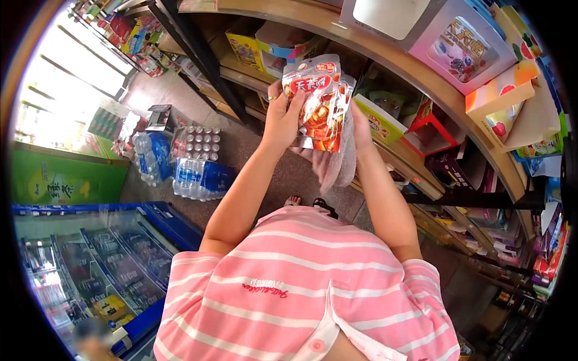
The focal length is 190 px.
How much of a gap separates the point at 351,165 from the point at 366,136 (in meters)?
0.055

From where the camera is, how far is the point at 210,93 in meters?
1.051

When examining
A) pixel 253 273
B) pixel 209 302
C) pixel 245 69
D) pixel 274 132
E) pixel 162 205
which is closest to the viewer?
pixel 209 302

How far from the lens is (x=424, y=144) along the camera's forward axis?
468mm

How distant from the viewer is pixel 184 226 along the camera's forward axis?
1.107m

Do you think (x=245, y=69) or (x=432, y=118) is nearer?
(x=432, y=118)

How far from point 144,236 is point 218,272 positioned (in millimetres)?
1132

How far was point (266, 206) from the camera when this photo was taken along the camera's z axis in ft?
4.286

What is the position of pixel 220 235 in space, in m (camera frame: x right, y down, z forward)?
(-0.129, 0.100, 0.295)

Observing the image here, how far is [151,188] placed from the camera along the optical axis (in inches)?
51.92

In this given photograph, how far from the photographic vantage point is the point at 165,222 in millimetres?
1015

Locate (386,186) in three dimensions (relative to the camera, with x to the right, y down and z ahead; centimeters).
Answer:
(15.9, 1.5, 29.2)

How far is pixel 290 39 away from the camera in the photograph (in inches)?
18.02

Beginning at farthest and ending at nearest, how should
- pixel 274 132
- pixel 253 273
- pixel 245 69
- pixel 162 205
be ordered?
pixel 162 205 → pixel 245 69 → pixel 274 132 → pixel 253 273

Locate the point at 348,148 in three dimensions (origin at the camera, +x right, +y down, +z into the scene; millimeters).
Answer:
(86, -48, 287)

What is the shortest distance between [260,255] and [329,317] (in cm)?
11.0

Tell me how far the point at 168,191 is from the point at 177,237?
1.591 feet

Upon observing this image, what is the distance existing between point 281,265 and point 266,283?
0.103 ft

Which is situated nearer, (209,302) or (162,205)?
(209,302)

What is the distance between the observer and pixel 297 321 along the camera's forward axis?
0.132m

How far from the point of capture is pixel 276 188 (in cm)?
129.8

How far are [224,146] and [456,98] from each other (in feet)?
4.667
